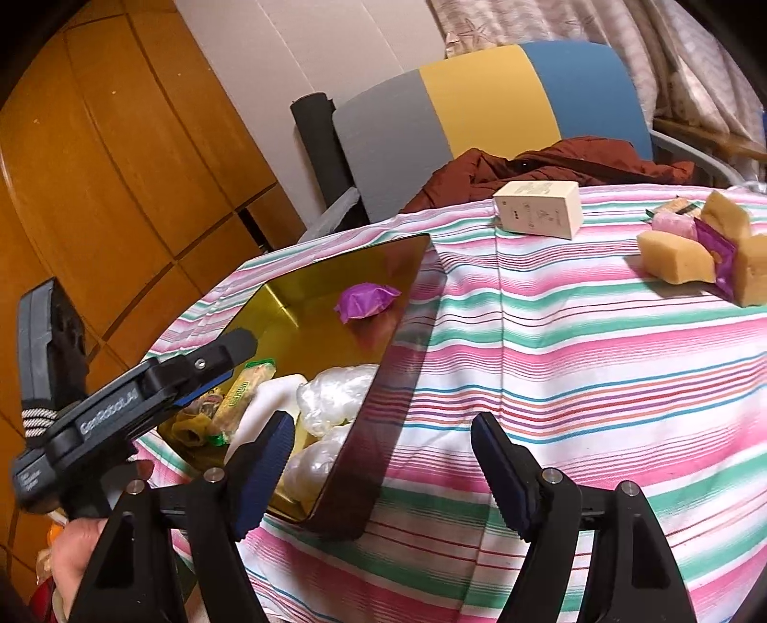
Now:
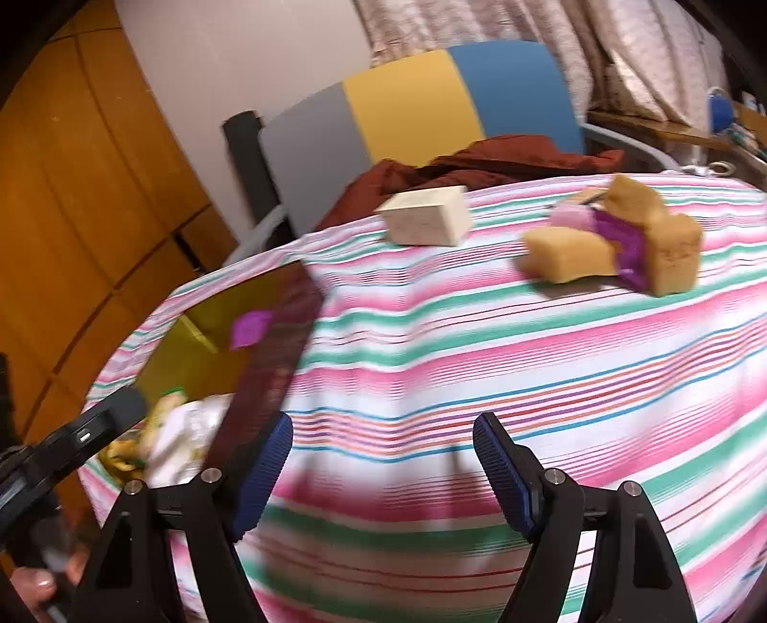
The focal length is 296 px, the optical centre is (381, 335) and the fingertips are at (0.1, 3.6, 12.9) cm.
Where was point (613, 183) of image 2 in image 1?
[709, 198]
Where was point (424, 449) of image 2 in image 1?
[576, 429]
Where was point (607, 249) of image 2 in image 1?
[710, 258]
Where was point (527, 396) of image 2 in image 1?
[659, 382]
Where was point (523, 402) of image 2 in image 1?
[656, 387]
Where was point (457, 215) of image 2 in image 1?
[573, 209]
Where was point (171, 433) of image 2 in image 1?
[265, 409]
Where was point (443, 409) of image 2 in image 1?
[589, 392]
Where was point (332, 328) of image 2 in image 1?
[459, 306]
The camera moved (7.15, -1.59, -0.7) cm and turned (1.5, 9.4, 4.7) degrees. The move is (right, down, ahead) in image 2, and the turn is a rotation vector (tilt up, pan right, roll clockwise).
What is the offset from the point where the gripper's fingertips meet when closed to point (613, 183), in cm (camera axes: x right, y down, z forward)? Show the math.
In image 1: (709, 198)
Lens distortion: too large to triangulate
Depth by eye ≈ 16.7 cm
Right of the camera ≈ 19.7 cm
Down from the camera ≈ -12.9 cm
From the fingertips = (right, down, depth) - fingertips = (19.7, -12.9, 16.7) - (0.1, 3.6, 12.9) = (19.6, -16.5, 3.8) cm
Would the fingertips close on that exact spot? no
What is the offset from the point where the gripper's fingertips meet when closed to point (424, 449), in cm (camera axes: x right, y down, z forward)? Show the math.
In image 1: (576, 429)
Lens distortion: too large to triangulate
Depth by eye ≈ 16.2 cm
Right of the camera ≈ 2.5 cm
Down from the camera ≈ 6.6 cm
From the fingertips = (right, down, depth) - fingertips = (2.5, 6.6, 16.2) - (0.1, 3.6, 12.9) = (2.4, 3.0, 3.3) cm
Would the fingertips close on that exact spot? no
